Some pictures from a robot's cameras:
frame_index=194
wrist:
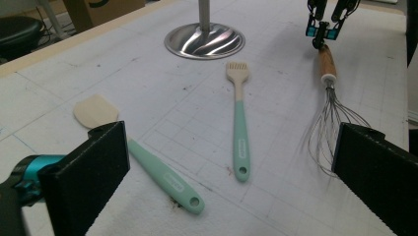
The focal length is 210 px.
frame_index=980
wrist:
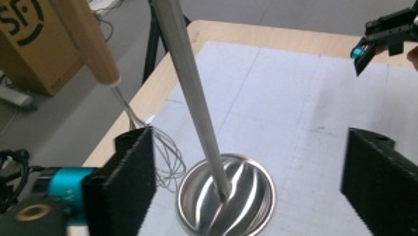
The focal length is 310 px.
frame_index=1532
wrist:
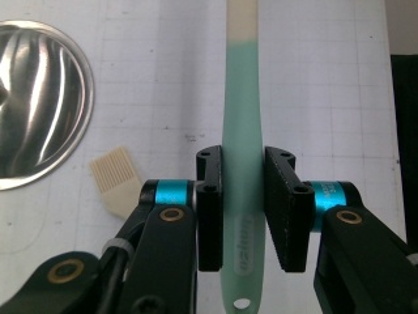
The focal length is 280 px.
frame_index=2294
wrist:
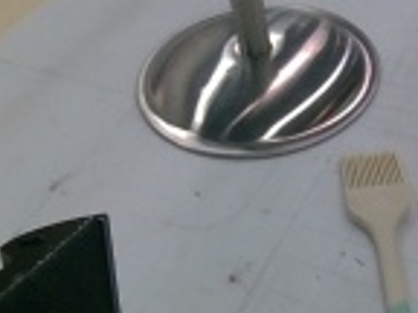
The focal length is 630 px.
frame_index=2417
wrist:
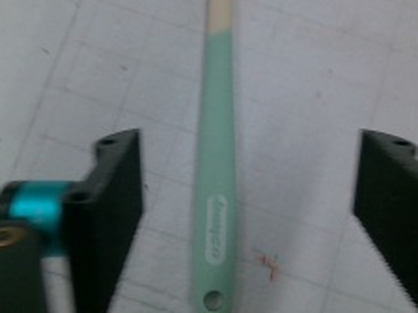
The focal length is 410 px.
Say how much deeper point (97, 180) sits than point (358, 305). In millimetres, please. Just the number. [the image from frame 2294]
88
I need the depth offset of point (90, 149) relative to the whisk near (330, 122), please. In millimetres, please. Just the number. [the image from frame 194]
-184
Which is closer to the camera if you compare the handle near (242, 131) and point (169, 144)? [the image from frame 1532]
handle near (242, 131)
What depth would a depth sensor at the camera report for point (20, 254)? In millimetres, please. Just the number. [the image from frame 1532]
220
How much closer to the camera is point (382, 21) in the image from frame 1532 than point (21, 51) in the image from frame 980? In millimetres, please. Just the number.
1246
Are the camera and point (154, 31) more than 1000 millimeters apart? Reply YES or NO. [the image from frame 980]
YES
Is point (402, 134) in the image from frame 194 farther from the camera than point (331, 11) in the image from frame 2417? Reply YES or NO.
YES
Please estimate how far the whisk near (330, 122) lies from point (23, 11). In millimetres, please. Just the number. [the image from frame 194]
2098
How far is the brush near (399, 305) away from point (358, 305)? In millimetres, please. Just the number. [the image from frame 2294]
18
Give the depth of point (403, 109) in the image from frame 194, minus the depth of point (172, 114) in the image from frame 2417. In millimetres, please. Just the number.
109
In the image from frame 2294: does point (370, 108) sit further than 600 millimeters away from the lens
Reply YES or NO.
NO
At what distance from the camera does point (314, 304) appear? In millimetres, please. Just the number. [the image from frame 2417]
150
